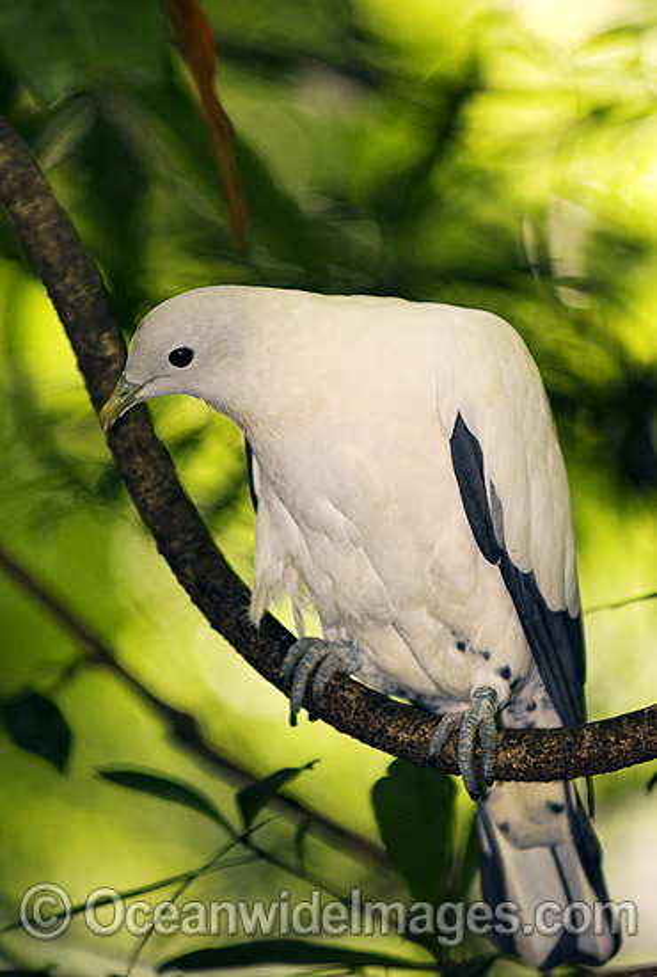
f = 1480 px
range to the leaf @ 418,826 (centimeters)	66
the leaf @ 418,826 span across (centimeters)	3
